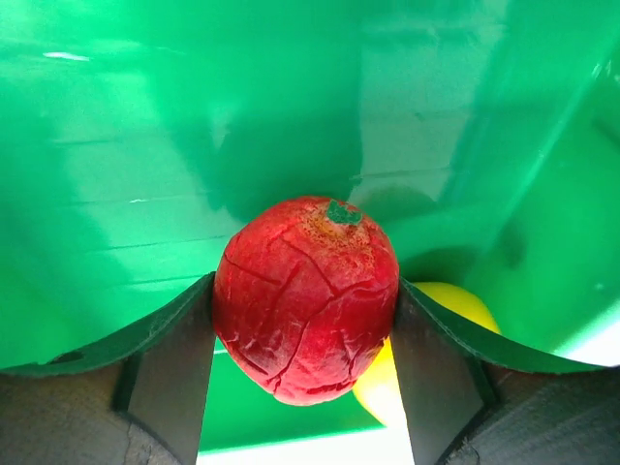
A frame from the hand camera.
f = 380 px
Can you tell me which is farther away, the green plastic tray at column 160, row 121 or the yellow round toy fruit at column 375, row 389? the yellow round toy fruit
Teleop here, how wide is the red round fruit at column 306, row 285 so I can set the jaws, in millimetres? 63 mm
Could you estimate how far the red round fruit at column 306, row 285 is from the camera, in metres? 0.113 m
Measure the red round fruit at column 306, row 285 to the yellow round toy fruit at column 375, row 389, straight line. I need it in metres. 0.092 m
